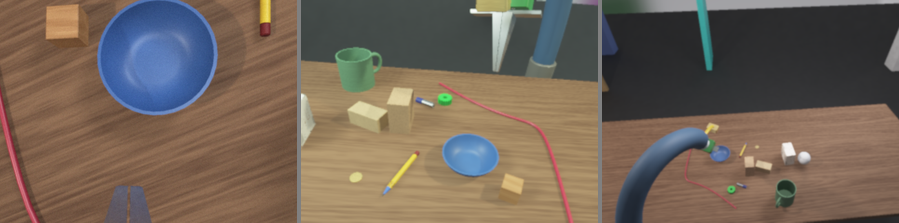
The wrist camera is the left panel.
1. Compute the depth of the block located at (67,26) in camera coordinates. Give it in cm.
24.8 centimetres.
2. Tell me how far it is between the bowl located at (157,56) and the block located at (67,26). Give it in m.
0.091 metres.
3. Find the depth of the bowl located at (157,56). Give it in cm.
26.8 centimetres.
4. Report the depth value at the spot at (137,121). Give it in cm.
27.1 centimetres.
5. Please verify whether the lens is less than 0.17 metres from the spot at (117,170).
Nope.
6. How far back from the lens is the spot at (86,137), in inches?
10.8 inches.
